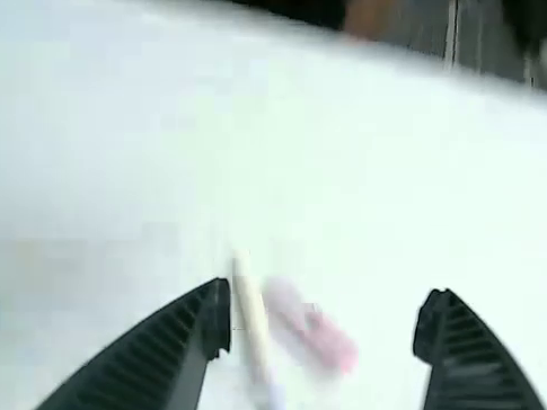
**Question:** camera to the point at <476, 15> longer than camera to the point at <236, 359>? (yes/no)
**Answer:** Yes.

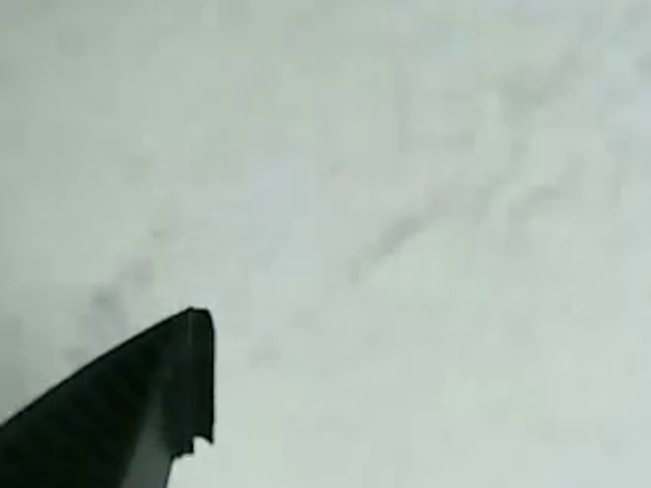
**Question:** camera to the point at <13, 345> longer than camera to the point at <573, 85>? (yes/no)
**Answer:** No.

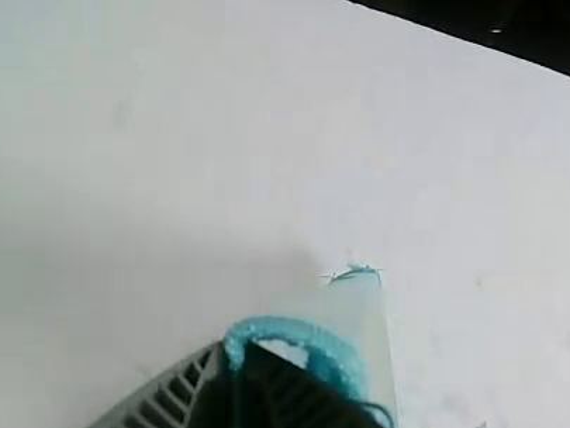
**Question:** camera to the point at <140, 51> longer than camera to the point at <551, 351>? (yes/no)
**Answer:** Yes.

